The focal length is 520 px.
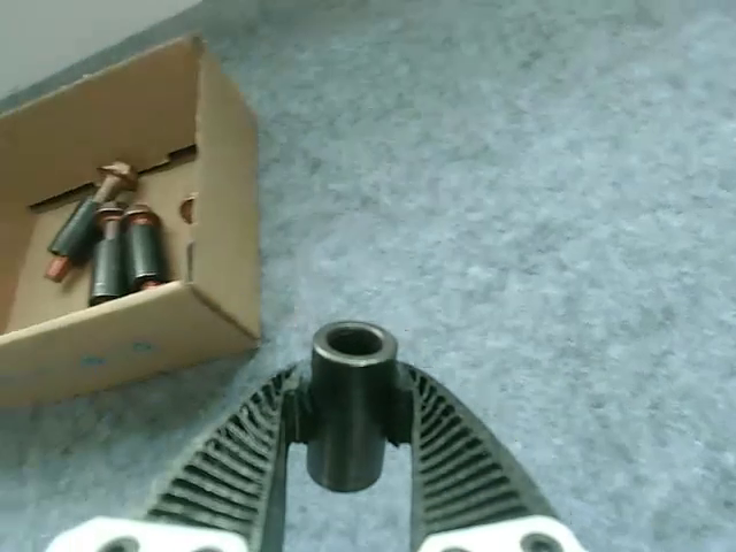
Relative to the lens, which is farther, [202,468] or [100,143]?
[100,143]

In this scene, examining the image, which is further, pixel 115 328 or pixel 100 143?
pixel 100 143

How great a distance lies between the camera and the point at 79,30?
38.7 cm

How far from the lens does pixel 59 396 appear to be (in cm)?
23.3

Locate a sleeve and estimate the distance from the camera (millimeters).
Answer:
[350,431], 111 millimeters

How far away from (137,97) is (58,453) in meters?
0.175

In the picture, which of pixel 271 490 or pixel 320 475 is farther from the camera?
pixel 320 475

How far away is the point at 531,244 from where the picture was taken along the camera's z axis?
200 millimetres

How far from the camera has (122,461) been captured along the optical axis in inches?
8.27

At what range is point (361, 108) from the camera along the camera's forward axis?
10.63 inches

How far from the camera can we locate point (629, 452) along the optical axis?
0.508 feet

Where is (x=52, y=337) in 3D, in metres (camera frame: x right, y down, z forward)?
(-0.120, 0.022, 0.190)

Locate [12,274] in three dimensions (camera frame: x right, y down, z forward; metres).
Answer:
(-0.202, -0.001, 0.285)

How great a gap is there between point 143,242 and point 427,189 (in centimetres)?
13.6

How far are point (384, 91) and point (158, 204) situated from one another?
0.136 meters

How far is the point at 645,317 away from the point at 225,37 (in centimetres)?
31.3

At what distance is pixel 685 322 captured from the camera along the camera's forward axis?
16.8cm

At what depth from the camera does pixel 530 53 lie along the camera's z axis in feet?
0.822
